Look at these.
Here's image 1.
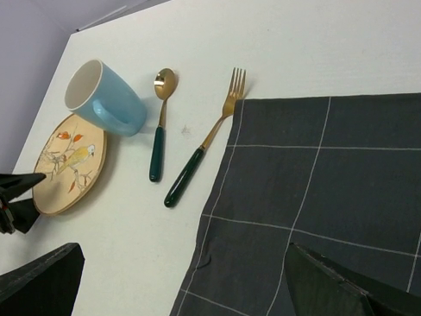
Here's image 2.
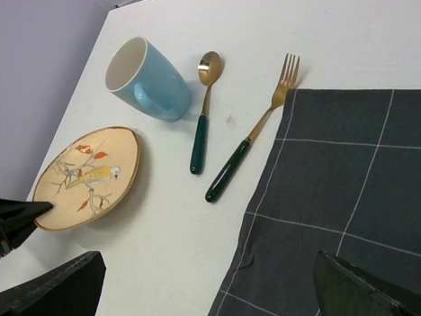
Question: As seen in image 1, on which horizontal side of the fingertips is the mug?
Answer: Left

